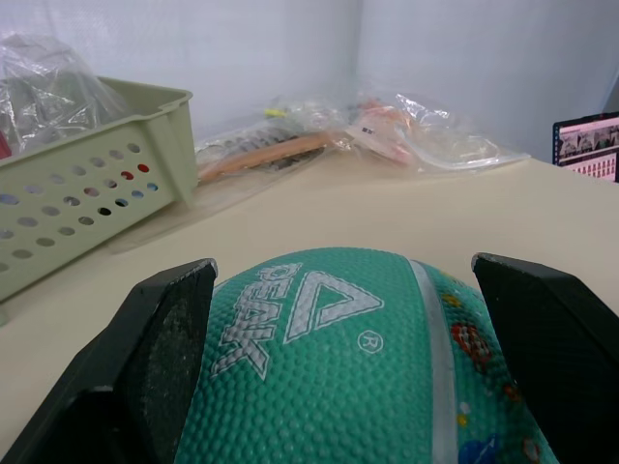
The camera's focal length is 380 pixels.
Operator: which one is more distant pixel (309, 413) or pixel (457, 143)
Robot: Pixel (457, 143) is more distant.
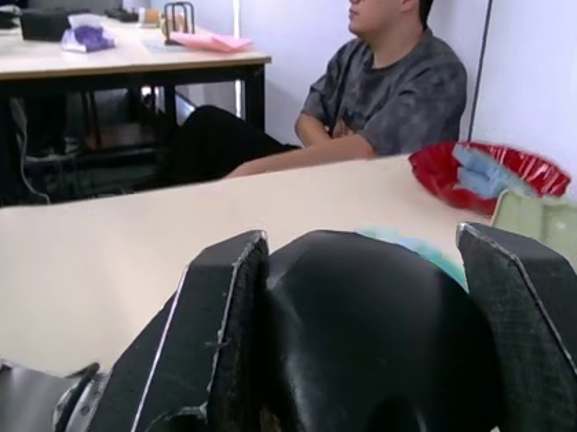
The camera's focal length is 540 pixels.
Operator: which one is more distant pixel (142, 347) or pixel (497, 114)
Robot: Pixel (497, 114) is more distant.
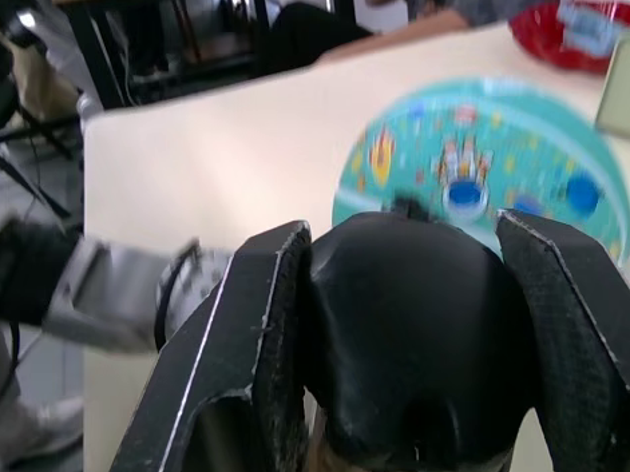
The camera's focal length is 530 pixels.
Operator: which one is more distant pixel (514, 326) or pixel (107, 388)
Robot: Pixel (107, 388) is more distant.
